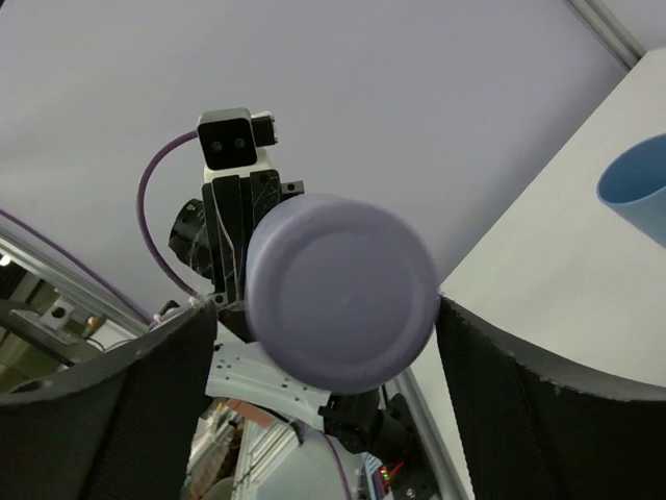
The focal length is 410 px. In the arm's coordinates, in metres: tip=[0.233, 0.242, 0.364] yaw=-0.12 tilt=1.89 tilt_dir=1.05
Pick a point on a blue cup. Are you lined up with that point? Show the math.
Blue cup: pixel (632, 184)
Going straight down, the gripper lands: below the image
Error right in the image ~ 0.198 m
Error up in the image ~ 0.288 m
Image right, in the arm's axes = (cos(yaw), sin(yaw)) = (cos(-0.12), sin(-0.12)) = (0.993, -0.120)
Image up, in the arm's axes = (-sin(yaw), cos(yaw)) = (0.120, 0.993)
Move = error right * image right + error up * image up = 0.198 * (0.993, -0.120) + 0.288 * (0.120, 0.993) = (0.231, 0.262) m
Goal = tip + move = (0.233, 0.242) + (0.231, 0.262) = (0.464, 0.504) m
Length of the move = sqrt(0.231**2 + 0.262**2) = 0.349 m
Lined up (within 0.02 m)? 0.349 >= 0.02, so no
